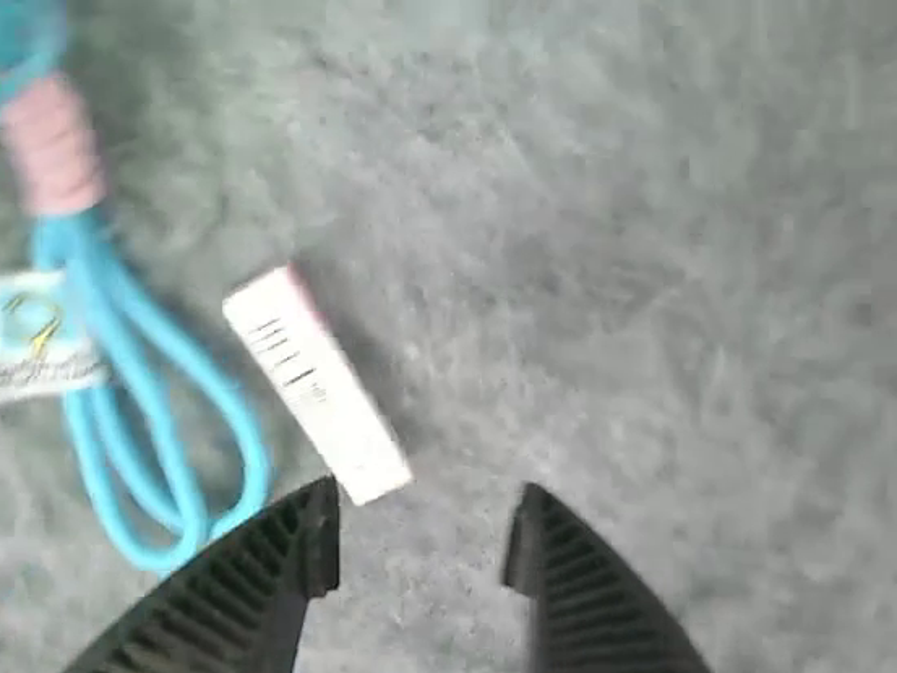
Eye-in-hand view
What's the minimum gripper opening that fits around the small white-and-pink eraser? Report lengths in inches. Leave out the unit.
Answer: 0.8
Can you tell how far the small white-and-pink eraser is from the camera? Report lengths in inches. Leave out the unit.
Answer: 7.1
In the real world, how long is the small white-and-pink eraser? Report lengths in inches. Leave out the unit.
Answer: 2.5
